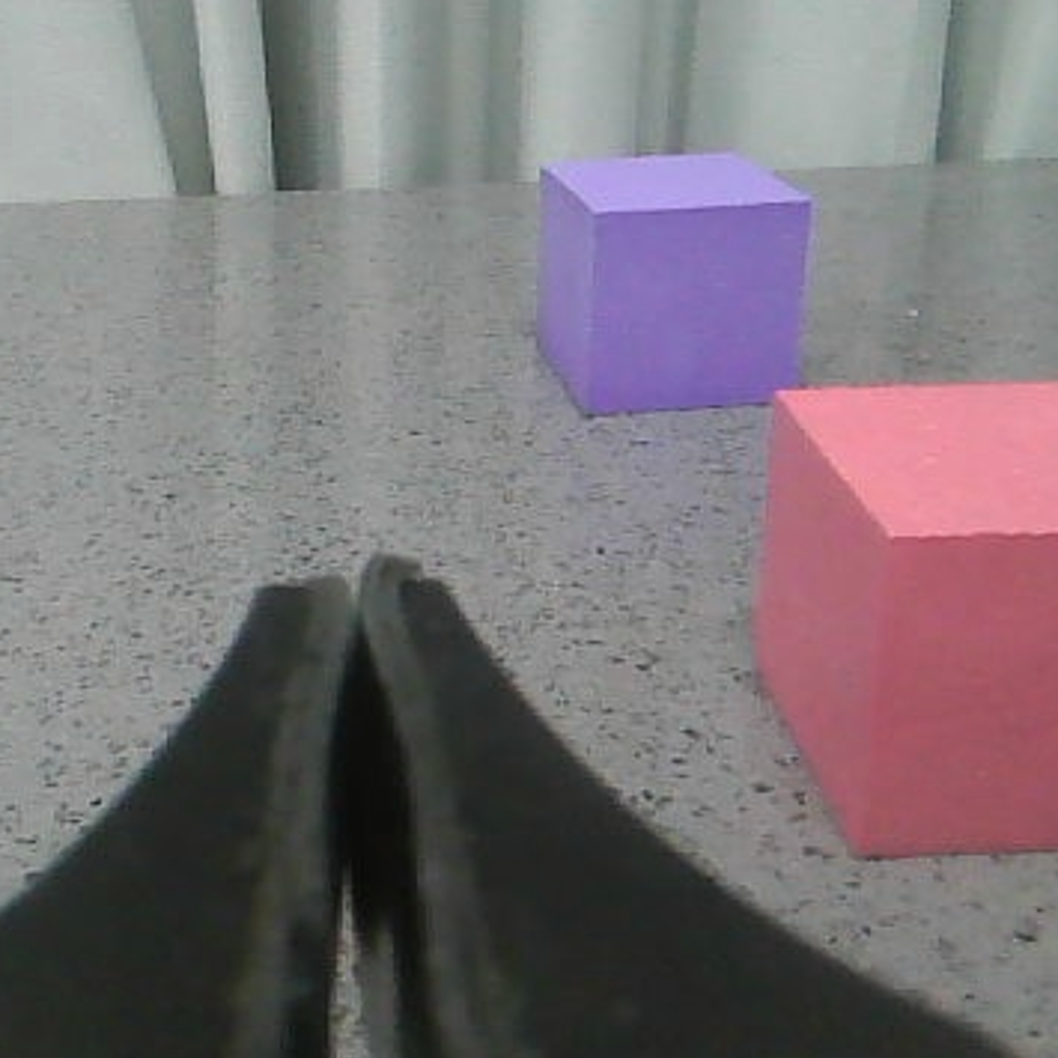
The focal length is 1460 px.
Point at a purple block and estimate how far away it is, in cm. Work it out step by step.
Position in the image: (675, 278)
Edge pixels: (537, 284), (806, 284)
Apparent size = 806 - 537 = 269 px
Real size ≈ 8.1 cm
Depth = focal length × real size / apparent size = 1460 × 8.1 / 269 = 44.0 cm
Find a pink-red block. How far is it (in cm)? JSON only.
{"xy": [1002, 603], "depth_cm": 22.4}
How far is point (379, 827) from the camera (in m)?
0.096
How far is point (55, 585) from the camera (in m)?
0.330
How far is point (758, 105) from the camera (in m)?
0.682
